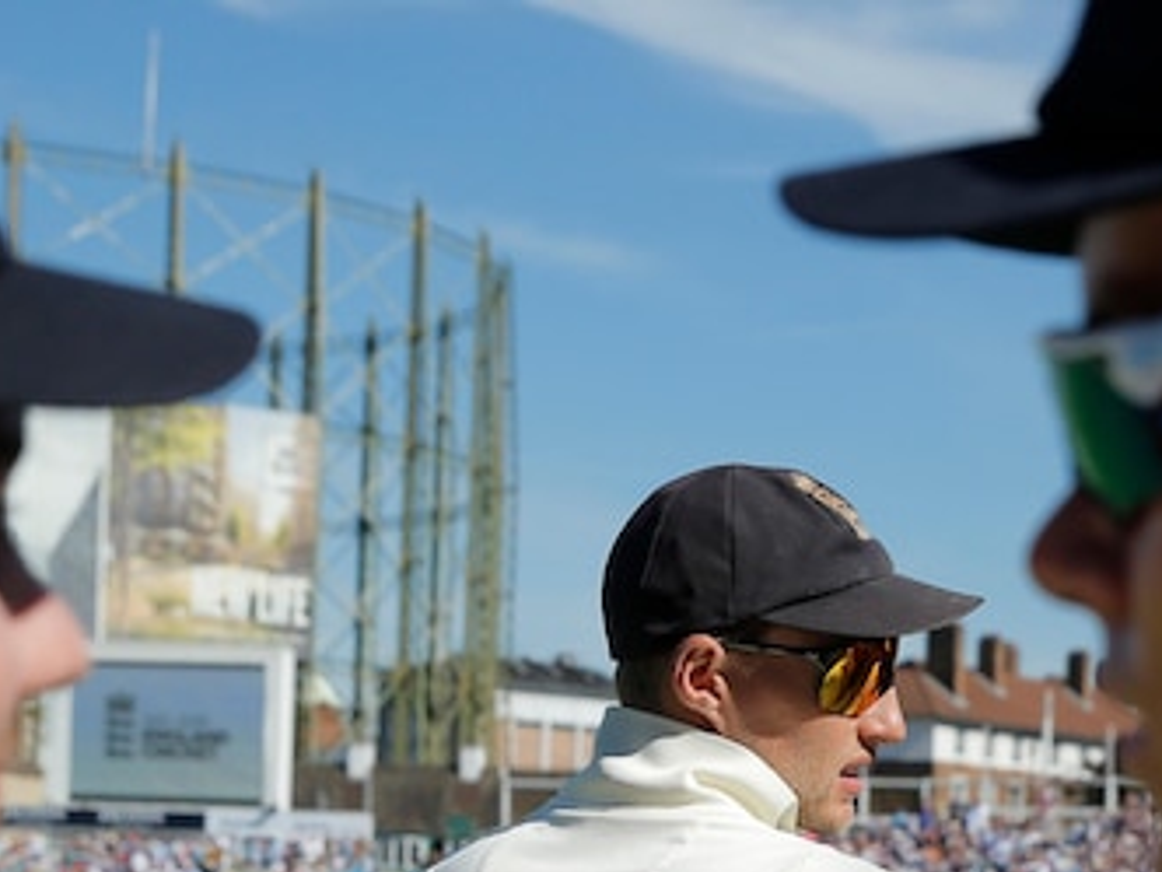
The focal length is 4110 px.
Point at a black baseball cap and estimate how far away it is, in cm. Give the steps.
Location: (757, 565)
Edge pixels: (603, 562), (978, 597)
Apparent size = √((978 − 603)² + (597 − 562)²) = 377 px
Actual size ≈ 28.6 cm
Depth = focal length × actual size ÷ apparent size = 4110 × 28.6 ÷ 377 = 311.8 cm
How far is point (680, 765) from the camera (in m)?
2.978
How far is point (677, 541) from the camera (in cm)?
312.1
